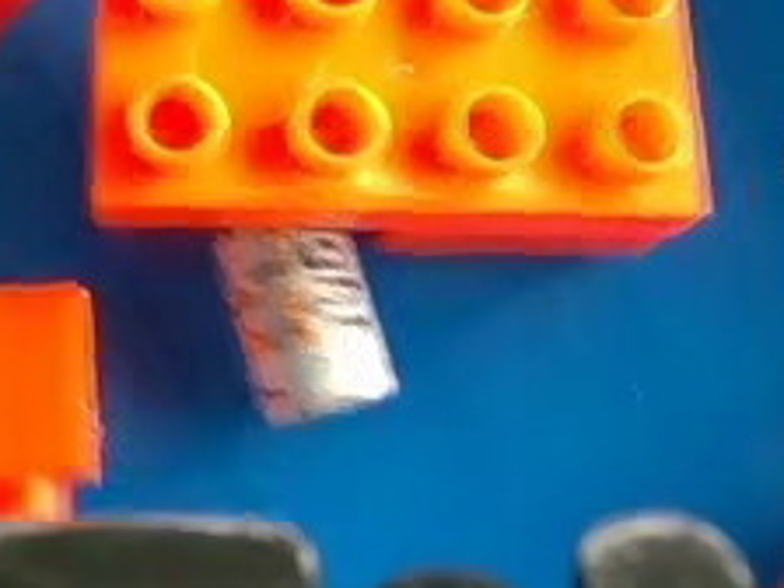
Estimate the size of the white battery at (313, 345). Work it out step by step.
True span ≈ 1.8 cm
Opposite edges: (281, 233), (332, 412)
Apparent span = √((332 - 281)² + (412 - 233)²) = 186 px
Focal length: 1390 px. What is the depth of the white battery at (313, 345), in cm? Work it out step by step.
Distance = focal length · true span / apparent span = 1390 · 1.8 / 186 = 13.5 cm
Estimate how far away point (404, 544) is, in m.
0.15
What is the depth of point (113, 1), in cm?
13.4
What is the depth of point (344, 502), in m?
0.15
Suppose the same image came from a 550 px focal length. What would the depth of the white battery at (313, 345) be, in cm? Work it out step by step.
Distance = focal length · true span / apparent span = 550 · 1.8 / 186 = 5.3 cm
